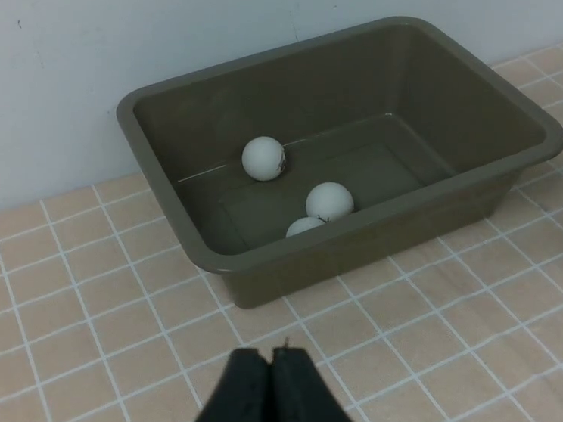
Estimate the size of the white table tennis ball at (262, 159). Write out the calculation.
True span: about 3.9 cm
Endpoints: (248, 174), (279, 143)
Span in the image = sqrt((279 - 248)^2 + (174 - 143)^2) = 44 px
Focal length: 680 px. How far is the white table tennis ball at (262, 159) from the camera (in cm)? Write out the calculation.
Depth = focal length * true span / span in the image = 680 * 3.9 / 44 = 60.3 cm
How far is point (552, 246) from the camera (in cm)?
56.7
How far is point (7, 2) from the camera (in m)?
0.503
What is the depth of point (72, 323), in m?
0.528
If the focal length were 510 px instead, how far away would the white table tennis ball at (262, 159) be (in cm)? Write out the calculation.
Depth = focal length * true span / span in the image = 510 * 3.9 / 44 = 45.2 cm
